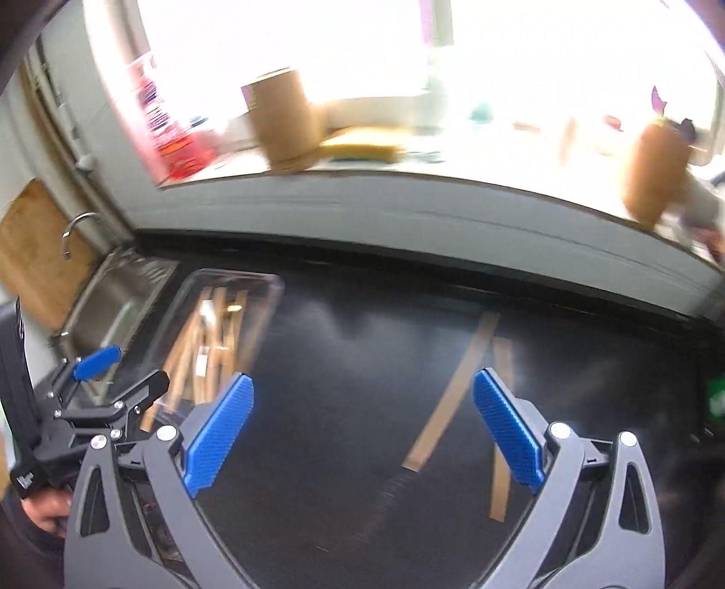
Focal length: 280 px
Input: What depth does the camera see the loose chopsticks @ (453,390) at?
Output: Close to 31.5cm.
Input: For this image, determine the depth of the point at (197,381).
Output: It's roughly 35.9cm from the lens.
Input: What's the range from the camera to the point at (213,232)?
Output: Depth: 51.7cm.
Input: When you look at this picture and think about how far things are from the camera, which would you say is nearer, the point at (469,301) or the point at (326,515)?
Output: The point at (326,515), by the look of it.
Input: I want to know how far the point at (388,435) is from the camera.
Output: It's 29.7cm away.
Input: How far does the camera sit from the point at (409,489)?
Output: The point at (409,489) sits about 25.6cm away.
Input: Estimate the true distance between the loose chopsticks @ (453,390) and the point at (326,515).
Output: Around 21.8cm, point to point.
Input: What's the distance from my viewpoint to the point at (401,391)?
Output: Maybe 32.6cm.
